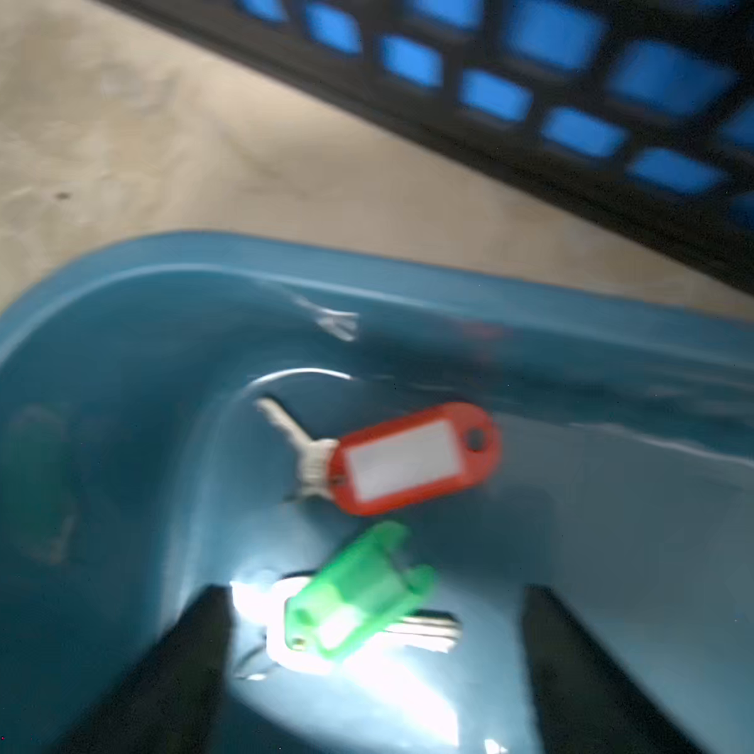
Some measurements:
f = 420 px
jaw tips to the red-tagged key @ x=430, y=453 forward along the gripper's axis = 3.5 centimeters.
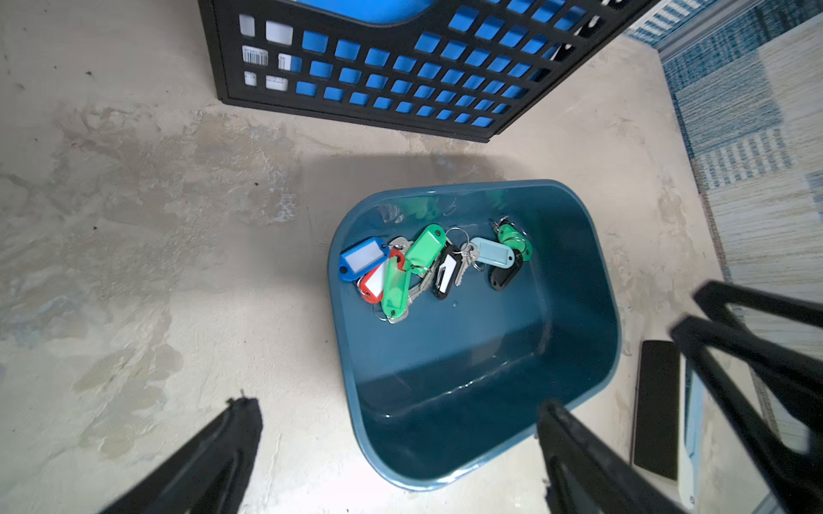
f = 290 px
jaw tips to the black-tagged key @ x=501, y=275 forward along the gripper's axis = 18.0 centimeters.
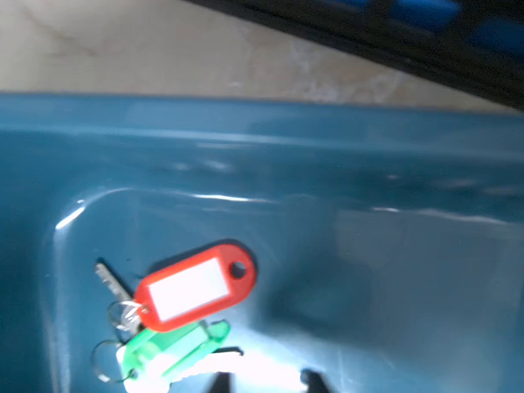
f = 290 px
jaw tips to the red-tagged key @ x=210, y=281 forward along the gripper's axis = 2.9 centimeters.
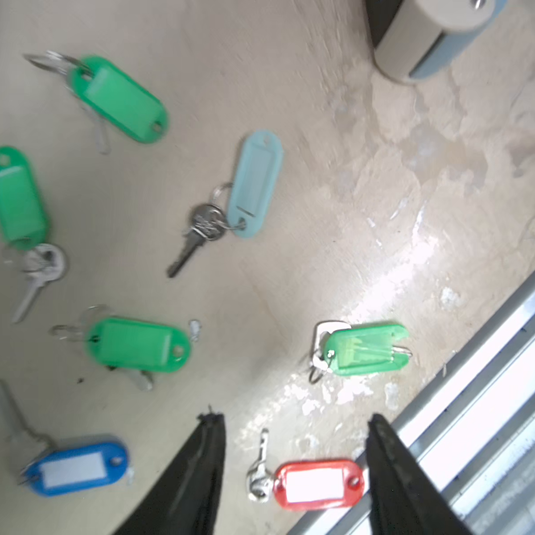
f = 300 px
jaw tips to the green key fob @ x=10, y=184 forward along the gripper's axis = 7.7 centimeters.
